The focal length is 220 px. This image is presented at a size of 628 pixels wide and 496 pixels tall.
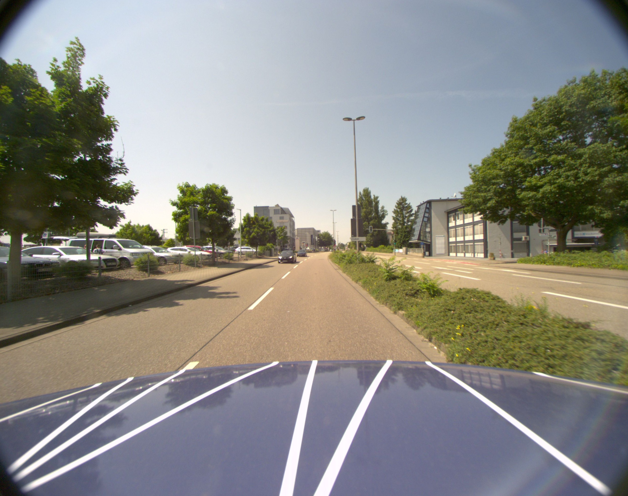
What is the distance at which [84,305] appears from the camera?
20.9 feet

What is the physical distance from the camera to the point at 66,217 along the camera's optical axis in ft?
23.2

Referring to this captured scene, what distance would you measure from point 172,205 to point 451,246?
55802mm

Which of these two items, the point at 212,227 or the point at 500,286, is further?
the point at 212,227

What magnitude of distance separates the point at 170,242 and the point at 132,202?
250 feet

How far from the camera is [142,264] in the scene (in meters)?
11.9

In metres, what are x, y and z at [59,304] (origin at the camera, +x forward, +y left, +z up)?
(6.43, 7.44, -1.58)

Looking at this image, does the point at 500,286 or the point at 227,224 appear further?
the point at 227,224

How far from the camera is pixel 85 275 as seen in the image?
29.2 ft

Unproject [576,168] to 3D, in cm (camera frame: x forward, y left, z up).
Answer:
(1711, -2030, 631)

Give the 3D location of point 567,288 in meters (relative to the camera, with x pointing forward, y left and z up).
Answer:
(8.61, -9.84, -1.48)

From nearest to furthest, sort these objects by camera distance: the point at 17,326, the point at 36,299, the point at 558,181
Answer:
the point at 17,326 < the point at 36,299 < the point at 558,181

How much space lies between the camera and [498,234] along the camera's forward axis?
39172 millimetres

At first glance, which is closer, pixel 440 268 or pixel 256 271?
pixel 256 271

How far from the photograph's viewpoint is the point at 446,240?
5276 centimetres

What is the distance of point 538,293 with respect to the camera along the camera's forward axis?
7.68m

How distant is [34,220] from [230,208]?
40.8ft

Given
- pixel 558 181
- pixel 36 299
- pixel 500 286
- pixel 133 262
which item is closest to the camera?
pixel 36 299

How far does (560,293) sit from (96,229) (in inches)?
716

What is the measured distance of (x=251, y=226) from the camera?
104 feet

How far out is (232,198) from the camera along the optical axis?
1954cm

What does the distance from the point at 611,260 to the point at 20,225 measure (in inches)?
1136

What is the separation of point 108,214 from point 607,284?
21.7m
